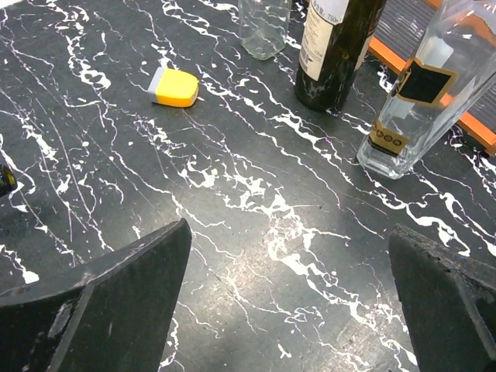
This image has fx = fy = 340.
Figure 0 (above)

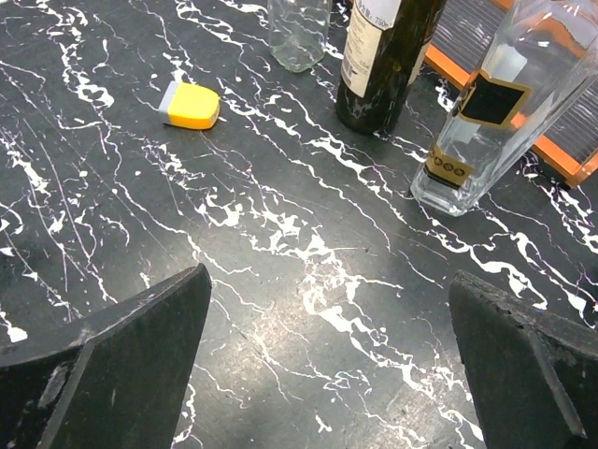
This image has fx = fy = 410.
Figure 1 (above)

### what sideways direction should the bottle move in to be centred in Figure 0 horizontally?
left

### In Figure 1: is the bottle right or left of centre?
right

